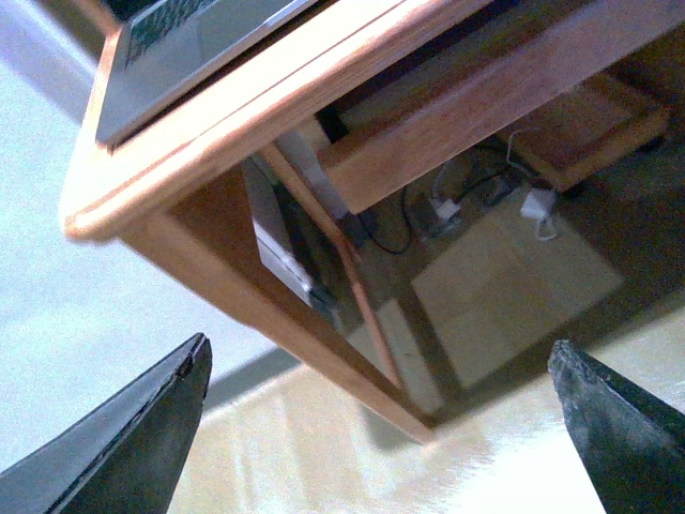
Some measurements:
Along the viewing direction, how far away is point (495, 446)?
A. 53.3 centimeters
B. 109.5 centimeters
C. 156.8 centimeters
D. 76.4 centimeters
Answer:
D
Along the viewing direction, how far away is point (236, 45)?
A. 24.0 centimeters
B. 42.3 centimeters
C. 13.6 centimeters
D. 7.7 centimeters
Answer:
A
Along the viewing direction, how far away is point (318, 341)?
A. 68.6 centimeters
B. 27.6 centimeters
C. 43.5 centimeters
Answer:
C
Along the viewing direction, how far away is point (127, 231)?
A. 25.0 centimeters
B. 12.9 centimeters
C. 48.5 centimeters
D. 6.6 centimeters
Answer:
A
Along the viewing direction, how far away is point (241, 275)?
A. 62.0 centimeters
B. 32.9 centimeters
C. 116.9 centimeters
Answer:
B
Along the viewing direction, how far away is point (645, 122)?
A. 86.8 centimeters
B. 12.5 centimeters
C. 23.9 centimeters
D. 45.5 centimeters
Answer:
A
